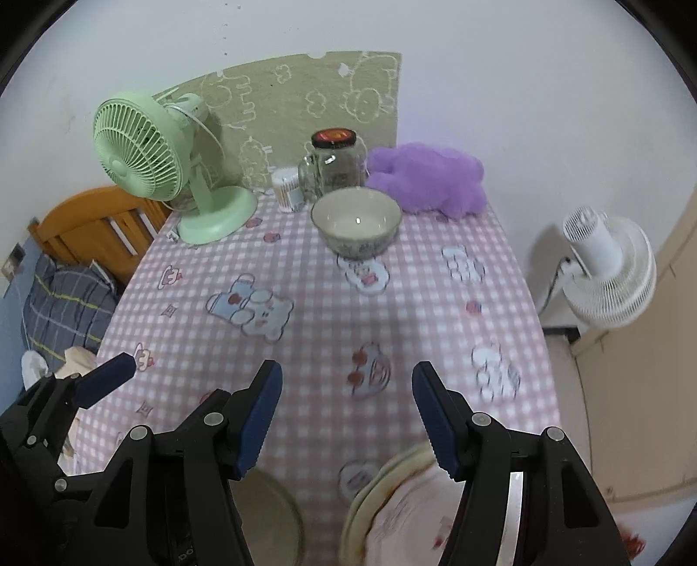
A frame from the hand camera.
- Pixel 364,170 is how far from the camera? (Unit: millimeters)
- Approximately 457 mm
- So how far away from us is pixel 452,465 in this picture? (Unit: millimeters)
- Approximately 64 mm
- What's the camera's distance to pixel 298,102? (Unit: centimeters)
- Approximately 38.4 cm
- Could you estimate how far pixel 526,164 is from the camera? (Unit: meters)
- Approximately 0.430 m
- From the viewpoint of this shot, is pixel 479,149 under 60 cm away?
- Yes
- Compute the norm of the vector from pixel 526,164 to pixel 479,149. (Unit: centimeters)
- Approximately 12.4 cm
